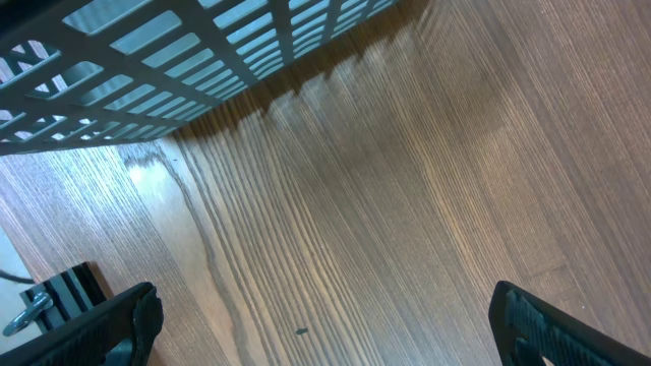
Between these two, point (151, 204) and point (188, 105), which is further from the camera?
point (151, 204)

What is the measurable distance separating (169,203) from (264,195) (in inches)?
3.91

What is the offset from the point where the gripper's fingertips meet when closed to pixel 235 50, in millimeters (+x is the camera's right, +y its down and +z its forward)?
(-51, -111, 93)

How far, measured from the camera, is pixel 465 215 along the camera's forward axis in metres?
0.347

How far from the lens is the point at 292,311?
34.8 centimetres

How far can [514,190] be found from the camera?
0.347 metres

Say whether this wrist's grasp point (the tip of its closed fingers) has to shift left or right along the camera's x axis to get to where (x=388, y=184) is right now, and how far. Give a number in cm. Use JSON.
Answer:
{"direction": "right", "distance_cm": 6.5}

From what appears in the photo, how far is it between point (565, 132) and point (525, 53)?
0.307 feet

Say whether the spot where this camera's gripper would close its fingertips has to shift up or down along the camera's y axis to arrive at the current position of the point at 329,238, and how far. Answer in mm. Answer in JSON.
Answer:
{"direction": "down", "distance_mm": 23}

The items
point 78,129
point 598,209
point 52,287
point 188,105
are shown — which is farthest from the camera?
point 598,209

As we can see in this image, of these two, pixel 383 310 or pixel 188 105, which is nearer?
pixel 188 105

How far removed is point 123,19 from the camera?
0.360ft

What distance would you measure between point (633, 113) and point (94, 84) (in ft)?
1.552

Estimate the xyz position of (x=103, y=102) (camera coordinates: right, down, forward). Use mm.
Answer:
(-110, -40, 161)

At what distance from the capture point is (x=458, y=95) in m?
0.342

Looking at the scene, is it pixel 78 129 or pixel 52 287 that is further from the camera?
pixel 52 287

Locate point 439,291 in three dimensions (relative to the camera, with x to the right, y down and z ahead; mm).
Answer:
(121, 114, 350)

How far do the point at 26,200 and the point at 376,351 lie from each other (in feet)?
1.307

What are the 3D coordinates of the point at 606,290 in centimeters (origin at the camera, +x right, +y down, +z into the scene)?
(30.4, 11.5, 35.4)

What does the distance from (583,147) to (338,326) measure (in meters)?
0.322

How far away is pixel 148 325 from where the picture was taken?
91 mm

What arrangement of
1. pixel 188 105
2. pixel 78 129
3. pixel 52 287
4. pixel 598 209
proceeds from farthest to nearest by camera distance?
pixel 598 209
pixel 52 287
pixel 188 105
pixel 78 129

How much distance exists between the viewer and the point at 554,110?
1.131 feet

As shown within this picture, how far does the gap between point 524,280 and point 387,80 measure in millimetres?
258

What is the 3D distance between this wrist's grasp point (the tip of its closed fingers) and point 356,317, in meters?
0.278

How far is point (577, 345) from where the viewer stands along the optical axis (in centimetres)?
6.2

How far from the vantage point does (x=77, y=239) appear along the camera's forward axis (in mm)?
341
